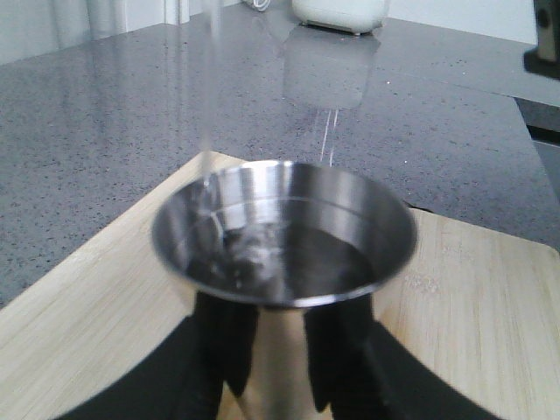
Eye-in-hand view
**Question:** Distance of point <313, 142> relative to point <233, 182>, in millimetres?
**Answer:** 359 mm.

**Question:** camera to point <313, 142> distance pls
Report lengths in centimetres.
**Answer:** 44.8 cm.

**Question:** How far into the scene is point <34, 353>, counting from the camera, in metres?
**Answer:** 0.185 m.

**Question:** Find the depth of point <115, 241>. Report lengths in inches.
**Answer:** 9.9 in.

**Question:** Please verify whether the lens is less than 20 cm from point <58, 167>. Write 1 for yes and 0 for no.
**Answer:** 0

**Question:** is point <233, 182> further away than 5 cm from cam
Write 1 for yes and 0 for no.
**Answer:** 1

